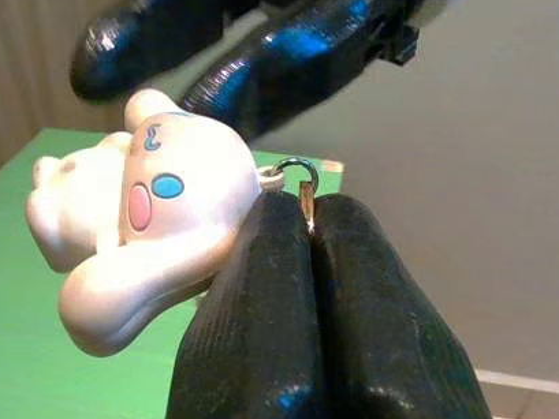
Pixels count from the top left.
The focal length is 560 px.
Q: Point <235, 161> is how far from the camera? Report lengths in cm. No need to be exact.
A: Approximately 11 centimetres.
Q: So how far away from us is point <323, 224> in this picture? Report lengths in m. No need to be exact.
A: Its depth is about 0.09 metres.
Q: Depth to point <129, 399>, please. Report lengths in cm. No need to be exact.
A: Around 45 centimetres.
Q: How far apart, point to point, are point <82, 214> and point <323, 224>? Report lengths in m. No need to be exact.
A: Looks like 0.05 metres.
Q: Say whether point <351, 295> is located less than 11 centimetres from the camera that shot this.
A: Yes.
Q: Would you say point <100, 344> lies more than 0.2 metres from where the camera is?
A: No.
